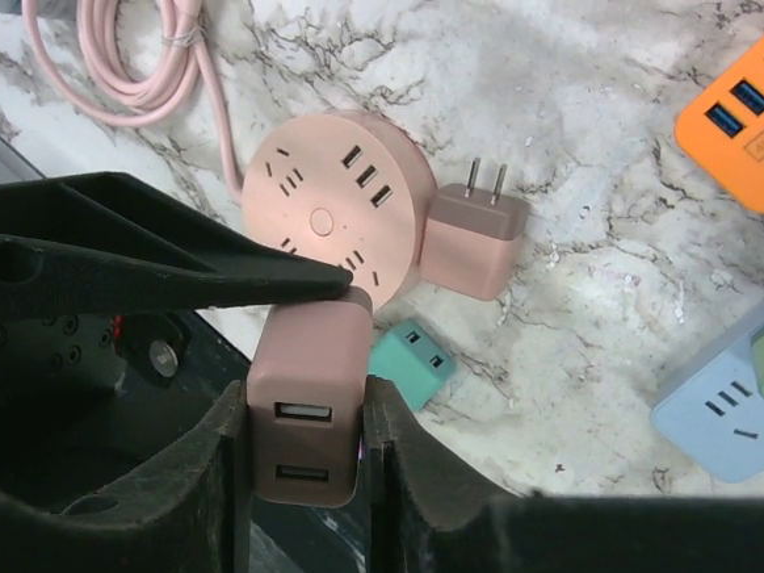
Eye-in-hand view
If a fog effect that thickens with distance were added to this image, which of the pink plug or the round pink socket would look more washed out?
The round pink socket.

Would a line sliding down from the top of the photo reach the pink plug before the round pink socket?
No.

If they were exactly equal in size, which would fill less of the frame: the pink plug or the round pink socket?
The round pink socket.

